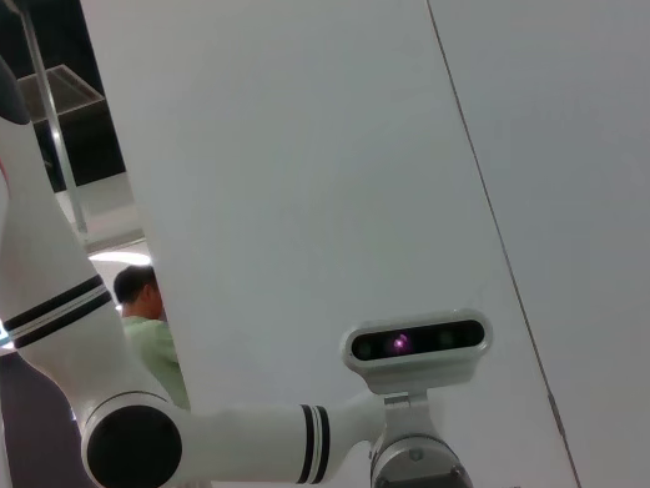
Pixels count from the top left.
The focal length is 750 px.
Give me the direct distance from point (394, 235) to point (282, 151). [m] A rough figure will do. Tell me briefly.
A straight line from point (394, 235) to point (282, 151) would be 0.16m long.
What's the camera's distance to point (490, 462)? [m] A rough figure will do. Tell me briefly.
From where the picture was taken, point (490, 462) is about 0.80m away.
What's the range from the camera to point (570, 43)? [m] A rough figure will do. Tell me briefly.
The distance from the camera to point (570, 43) is 0.81m.
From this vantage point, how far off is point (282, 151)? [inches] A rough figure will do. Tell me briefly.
The estimated depth of point (282, 151) from the camera is 35in.
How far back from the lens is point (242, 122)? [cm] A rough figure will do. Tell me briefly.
The estimated depth of point (242, 122) from the camera is 89cm.
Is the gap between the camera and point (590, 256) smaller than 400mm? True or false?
False.
